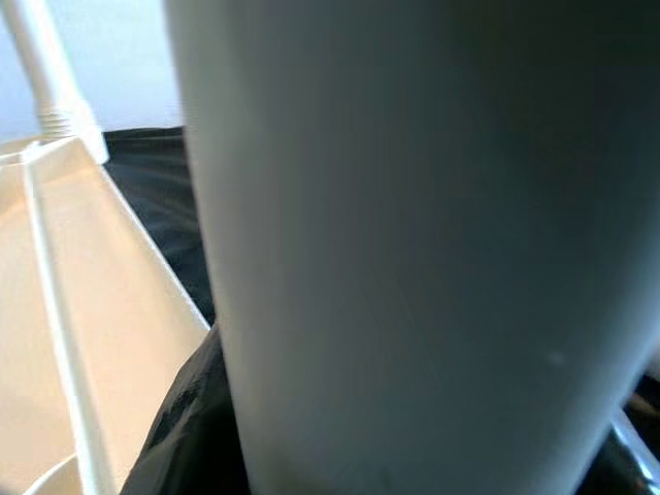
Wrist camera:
Q: Which object, the spot at x=136, y=75 or the spot at x=460, y=389, has more distance to the camera?
A: The spot at x=136, y=75.
Q: How far does the camera sit from the spot at x=571, y=369?
A: 6.1 centimeters.
Q: Range to the spot at x=414, y=136?
A: 5.2 centimeters.
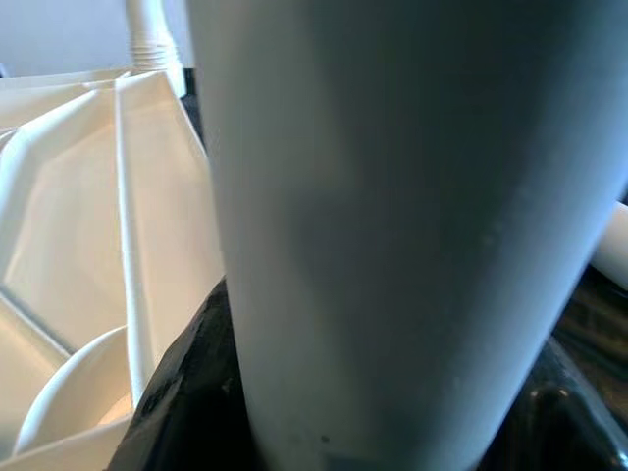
Q: Which object, the spot at x=610, y=312 or the spot at x=396, y=132, has more distance to the camera?
A: The spot at x=610, y=312.
Q: How far does the camera sit from the spot at x=497, y=120?
A: 4.2 centimeters.
Q: Range to the spot at x=47, y=23?
A: 50.7 centimeters.
